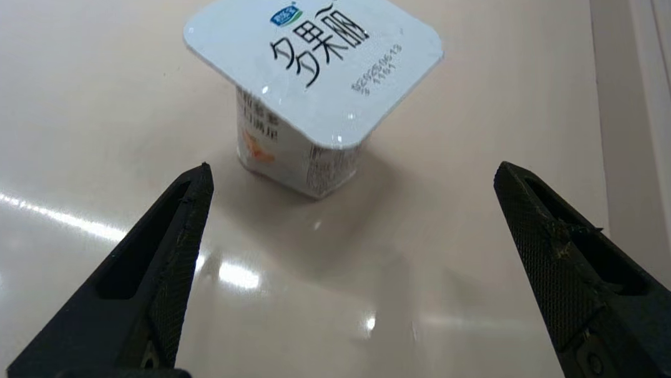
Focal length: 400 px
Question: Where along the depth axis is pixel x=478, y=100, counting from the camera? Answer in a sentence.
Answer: The camera is separated from pixel x=478, y=100 by 8.7 inches.

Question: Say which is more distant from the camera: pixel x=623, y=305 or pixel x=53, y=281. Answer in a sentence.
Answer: Of pixel x=623, y=305 and pixel x=53, y=281, the more distant from the viewpoint is pixel x=53, y=281.

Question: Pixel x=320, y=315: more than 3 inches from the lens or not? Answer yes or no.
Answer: yes

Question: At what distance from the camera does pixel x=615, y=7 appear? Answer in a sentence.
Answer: Measured from the camera, pixel x=615, y=7 is 10.2 inches away.

